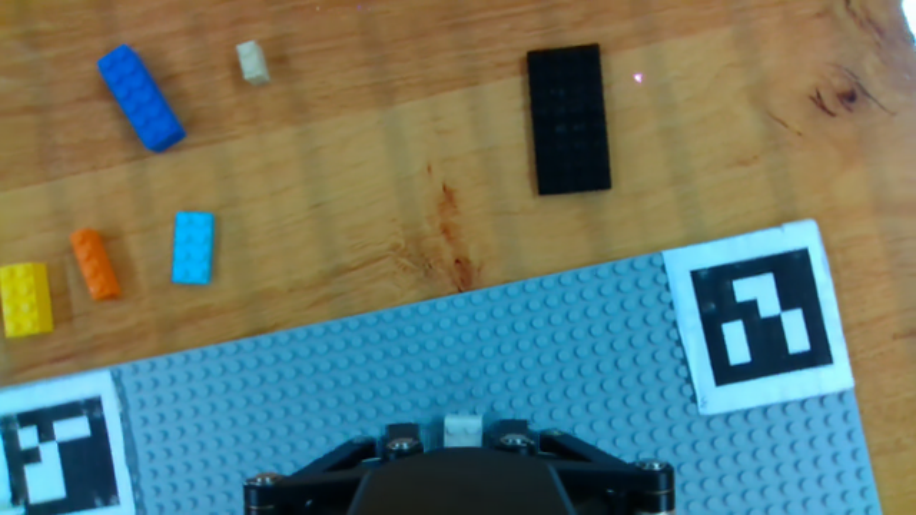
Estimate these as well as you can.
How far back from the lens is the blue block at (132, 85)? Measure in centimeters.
29.1 cm

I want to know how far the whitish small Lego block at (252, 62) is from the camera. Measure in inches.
11.3 in

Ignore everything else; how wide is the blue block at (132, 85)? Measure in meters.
0.018 m

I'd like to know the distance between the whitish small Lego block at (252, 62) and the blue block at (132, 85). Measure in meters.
0.056 m

